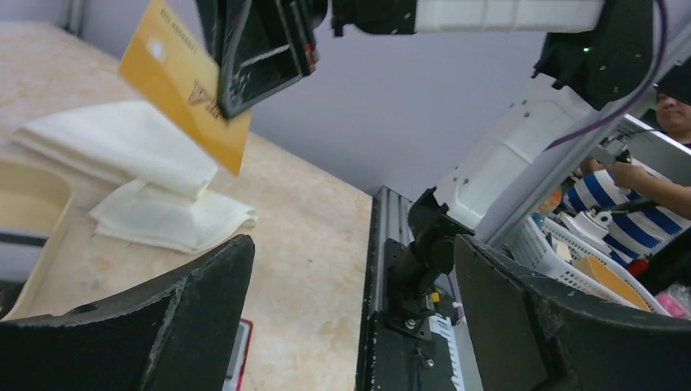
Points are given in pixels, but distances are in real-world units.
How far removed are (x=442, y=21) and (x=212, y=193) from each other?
34.5 centimetres

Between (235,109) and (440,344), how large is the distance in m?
0.41

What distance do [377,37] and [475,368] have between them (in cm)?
59.0

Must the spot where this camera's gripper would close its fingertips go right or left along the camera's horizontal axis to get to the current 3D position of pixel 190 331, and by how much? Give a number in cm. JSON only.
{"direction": "left", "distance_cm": 4.2}

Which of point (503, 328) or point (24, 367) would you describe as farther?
point (503, 328)

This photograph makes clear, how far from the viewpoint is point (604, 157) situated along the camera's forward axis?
89.9cm

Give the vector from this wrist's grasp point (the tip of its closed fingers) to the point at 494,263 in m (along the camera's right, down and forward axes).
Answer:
(0.044, 0.001, -0.042)

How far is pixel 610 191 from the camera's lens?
138.9cm

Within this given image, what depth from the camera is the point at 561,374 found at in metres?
0.07

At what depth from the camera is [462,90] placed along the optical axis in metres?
0.71

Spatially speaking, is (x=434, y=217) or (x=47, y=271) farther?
(x=434, y=217)

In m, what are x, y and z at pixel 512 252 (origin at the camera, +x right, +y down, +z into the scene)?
(0.385, 0.135, 0.839)

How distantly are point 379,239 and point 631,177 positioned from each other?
45.42 inches

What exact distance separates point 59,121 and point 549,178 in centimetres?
84.0

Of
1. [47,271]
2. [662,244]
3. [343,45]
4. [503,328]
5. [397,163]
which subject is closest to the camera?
[503,328]

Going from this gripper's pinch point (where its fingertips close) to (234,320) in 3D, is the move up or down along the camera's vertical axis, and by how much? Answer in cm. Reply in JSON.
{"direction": "down", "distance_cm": 2.5}

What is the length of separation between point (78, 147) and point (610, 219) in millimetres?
1569

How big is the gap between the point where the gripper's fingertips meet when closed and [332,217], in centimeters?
45.7

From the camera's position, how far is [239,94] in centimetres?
21.0

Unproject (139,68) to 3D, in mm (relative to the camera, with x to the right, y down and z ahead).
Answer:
(-92, -55, 151)

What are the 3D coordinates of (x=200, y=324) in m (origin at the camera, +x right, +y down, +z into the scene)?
(-0.042, 0.036, 0.097)

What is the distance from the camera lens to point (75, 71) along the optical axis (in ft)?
1.86

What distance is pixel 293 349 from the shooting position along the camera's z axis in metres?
0.36

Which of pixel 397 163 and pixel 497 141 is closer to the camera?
pixel 497 141

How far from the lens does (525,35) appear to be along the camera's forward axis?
2.158ft

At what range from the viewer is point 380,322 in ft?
1.49

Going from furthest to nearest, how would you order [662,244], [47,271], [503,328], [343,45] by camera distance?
[662,244]
[343,45]
[47,271]
[503,328]
